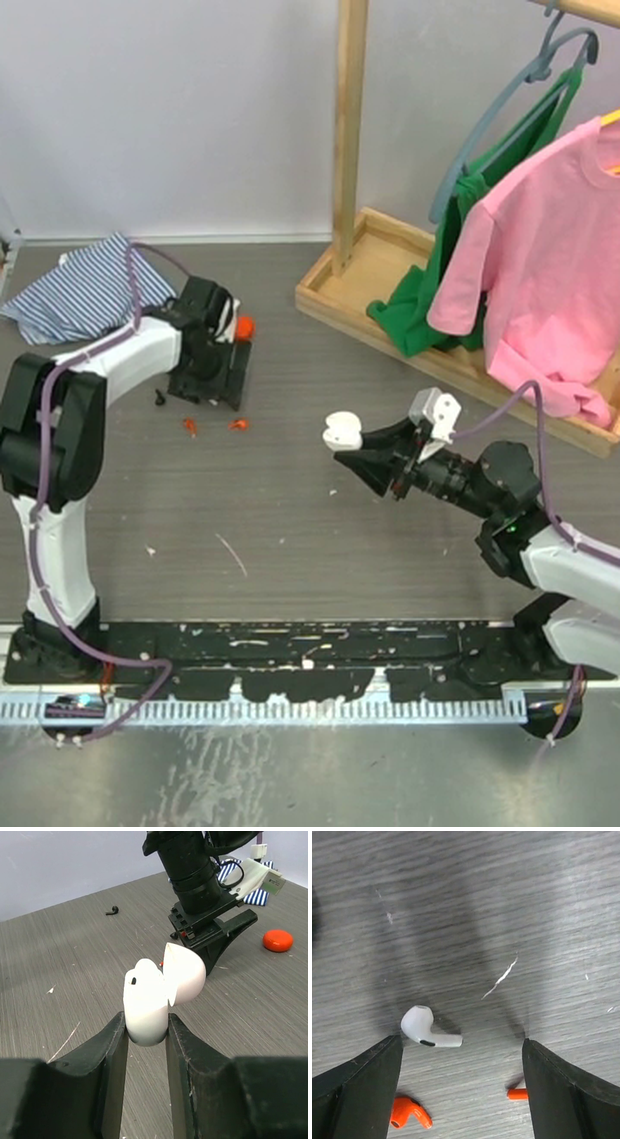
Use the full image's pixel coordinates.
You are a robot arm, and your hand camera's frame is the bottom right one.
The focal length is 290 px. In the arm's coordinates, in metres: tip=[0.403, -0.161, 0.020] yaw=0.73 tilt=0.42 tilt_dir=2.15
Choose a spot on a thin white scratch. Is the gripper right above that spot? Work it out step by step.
Thin white scratch: at (501, 978)
Where the gripper would land: (460, 1042)
Error right in the image ≈ 0.019 m
Error up in the image ≈ 0.035 m
Image right, in the arm's axes = (cos(yaw), sin(yaw)) = (cos(0.73), sin(0.73)) = (0.745, 0.667)
Image up, in the arm's axes = (-sin(yaw), cos(yaw)) = (-0.667, 0.745)
Move = error right * image right + error up * image up = 0.019 * (0.745, 0.667) + 0.035 * (-0.667, 0.745) = (-0.009, 0.039) m
Target = tip + move = (0.403, -0.161) + (-0.009, 0.039) = (0.394, -0.122) m
Length of the move = sqrt((-0.009)^2 + 0.039^2) = 0.040 m
Lined up (within 0.02 m)? 0.040 >= 0.02, so no
